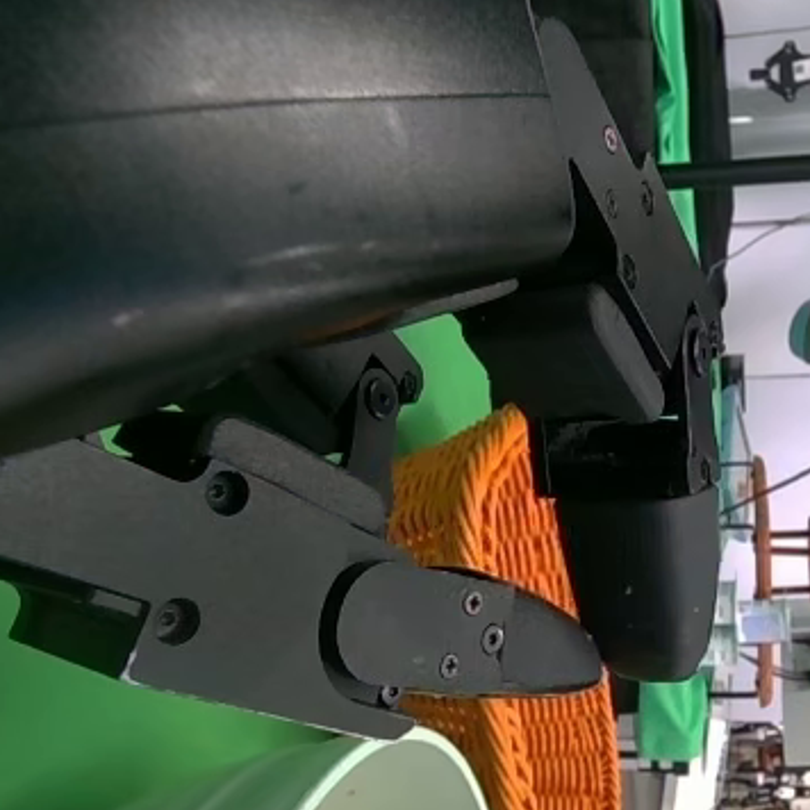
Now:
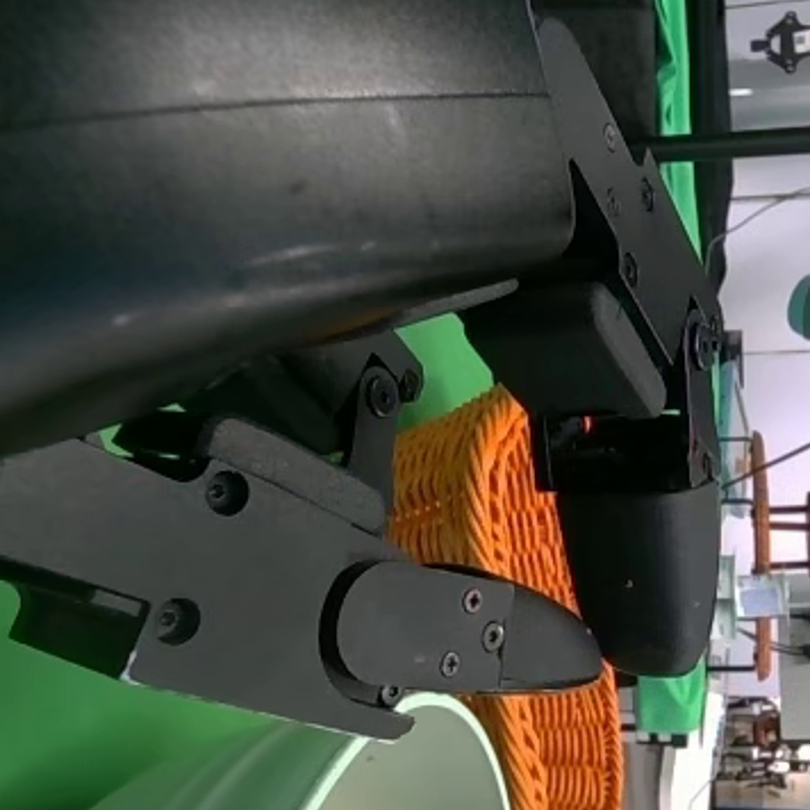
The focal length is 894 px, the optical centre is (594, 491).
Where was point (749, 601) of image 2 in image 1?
[750, 627]
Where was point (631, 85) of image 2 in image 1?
[629, 115]
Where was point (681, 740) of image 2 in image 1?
[683, 767]
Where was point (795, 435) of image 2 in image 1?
[796, 460]
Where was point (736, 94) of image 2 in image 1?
[735, 122]
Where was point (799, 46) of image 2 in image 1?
[798, 75]
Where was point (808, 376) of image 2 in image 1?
out of view
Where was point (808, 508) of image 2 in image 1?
out of view
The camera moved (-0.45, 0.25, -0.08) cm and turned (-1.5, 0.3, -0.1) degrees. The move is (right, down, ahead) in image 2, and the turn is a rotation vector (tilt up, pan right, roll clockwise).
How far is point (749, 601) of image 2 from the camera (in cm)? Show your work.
Match in image 1: (750, 627)
Lens distortion: small
With the camera's turn undone = (750, 627) rotated by (1.5, -0.3, 0.1) degrees = (744, 603)
Disparity in x = 744 - 749 = -5 px, too small to triangulate
Depth by eye ≈ 108.8 cm
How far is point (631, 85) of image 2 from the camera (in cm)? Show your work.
Match in image 1: (629, 115)
Lens distortion: small
With the camera's turn undone = (629, 115) rotated by (1.5, -0.3, 0.1) degrees = (625, 87)
Disparity in x = 625 - 631 = -6 px, too small to triangulate
Depth by eye ≈ 85.4 cm
